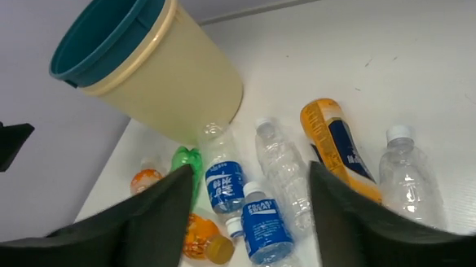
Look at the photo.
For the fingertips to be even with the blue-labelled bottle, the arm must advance 8.5 cm.
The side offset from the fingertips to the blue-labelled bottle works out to 0.9 cm to the right.
